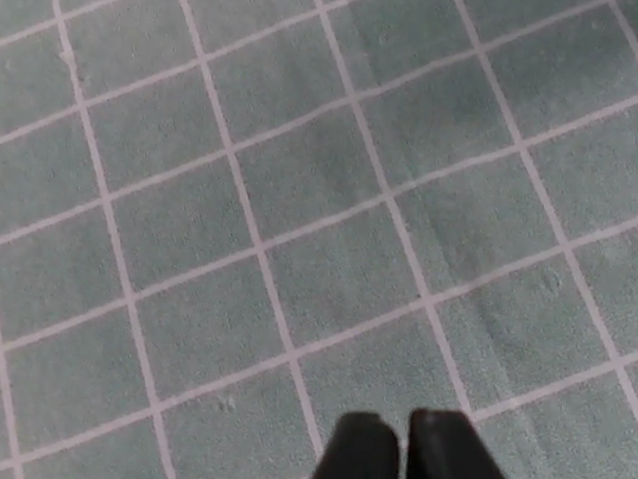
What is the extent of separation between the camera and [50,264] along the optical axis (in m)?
0.386

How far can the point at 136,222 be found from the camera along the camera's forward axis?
1.256 ft

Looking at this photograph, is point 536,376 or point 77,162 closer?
point 536,376

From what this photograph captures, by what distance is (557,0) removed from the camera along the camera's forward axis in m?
0.370

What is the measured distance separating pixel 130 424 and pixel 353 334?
0.079m

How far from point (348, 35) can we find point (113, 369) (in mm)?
144

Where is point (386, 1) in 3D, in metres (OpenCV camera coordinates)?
(0.025, -0.086, 0.387)

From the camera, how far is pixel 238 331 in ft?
1.179

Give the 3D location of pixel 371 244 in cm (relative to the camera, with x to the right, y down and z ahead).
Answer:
(1.8, 0.2, 35.8)

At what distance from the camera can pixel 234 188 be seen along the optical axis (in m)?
0.378

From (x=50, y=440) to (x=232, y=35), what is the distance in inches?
6.21

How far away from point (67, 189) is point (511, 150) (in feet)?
0.528

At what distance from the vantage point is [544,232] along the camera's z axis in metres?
0.344

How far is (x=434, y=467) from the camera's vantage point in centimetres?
10.0

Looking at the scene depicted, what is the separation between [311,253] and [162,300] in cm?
5.4

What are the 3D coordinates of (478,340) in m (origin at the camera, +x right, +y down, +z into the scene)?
(0.050, 0.032, 0.337)

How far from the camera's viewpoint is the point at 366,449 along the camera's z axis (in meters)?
0.104

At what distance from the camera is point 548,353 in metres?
0.330
